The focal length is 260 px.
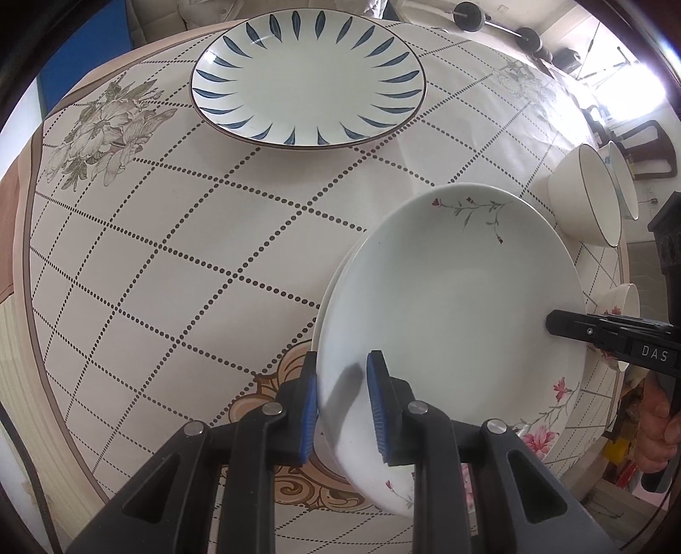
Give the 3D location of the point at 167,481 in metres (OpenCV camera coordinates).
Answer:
(-0.048, 0.052, 0.045)

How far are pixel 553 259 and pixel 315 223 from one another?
17.0 centimetres

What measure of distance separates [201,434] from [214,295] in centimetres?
10.8

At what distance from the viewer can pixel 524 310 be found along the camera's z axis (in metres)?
0.157

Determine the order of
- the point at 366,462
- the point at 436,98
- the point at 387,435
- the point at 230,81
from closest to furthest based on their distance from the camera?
the point at 387,435 → the point at 366,462 → the point at 230,81 → the point at 436,98

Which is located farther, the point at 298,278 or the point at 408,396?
the point at 298,278

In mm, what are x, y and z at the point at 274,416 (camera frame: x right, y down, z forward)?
(-21, 39, 73)

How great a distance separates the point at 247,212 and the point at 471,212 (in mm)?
137

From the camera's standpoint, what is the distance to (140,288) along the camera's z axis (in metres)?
0.144

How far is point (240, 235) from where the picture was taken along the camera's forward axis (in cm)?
15.6

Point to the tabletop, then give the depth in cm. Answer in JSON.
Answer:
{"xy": [170, 239], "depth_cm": 14.8}

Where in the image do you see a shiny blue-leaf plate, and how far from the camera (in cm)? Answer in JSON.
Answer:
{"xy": [309, 81], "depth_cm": 16.0}

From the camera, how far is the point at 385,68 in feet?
0.542

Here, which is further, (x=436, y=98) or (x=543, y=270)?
(x=436, y=98)

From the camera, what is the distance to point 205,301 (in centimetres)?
15.3

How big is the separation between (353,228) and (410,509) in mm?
173

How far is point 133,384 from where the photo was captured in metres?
0.142

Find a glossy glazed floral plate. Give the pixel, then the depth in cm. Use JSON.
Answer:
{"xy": [460, 298], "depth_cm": 15.0}

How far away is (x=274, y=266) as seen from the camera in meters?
0.159

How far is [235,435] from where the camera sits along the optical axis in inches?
2.50
